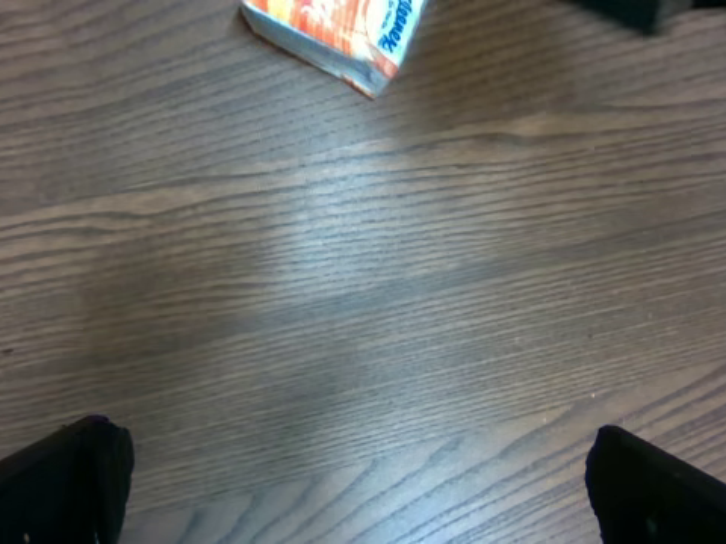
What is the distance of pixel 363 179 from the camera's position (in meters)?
0.250

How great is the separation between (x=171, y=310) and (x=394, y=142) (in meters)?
0.139

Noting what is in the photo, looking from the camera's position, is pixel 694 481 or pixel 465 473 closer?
pixel 694 481

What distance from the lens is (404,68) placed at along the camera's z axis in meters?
0.251

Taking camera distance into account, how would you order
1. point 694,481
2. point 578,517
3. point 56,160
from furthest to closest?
1. point 578,517
2. point 56,160
3. point 694,481

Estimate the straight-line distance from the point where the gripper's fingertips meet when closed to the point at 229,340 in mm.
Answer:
162

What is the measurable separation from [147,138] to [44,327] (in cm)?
10.2

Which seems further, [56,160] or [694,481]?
[56,160]

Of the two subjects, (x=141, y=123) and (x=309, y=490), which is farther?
(x=309, y=490)

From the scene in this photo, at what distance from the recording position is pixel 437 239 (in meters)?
0.259

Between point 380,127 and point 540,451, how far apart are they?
0.655 feet

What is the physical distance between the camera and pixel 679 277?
28.7 centimetres

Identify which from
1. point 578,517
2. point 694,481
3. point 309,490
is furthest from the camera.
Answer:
point 578,517

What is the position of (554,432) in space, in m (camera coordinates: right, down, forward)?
(0.109, 0.092, 0.279)

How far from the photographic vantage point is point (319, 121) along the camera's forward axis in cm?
24.5

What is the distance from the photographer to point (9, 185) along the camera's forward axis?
8.72 inches

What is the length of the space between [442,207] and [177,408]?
16.9 cm

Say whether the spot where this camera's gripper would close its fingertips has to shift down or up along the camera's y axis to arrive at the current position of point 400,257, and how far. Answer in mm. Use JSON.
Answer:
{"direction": "up", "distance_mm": 42}

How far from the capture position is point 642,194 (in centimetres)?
27.9

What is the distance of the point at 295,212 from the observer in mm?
245

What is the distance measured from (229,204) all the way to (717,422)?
0.314m

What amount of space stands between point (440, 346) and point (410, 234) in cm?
6.2

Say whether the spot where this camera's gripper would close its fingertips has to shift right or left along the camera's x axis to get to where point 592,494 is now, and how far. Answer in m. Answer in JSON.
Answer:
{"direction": "right", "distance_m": 0.047}

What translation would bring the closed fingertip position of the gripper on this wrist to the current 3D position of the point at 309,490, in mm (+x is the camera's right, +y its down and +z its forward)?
(-26, 80, 161)

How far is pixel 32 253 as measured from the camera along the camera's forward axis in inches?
8.86

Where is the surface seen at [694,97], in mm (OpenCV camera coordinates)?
(190, -100, 282)

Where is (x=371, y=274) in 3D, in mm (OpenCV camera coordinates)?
(4, 1, 254)
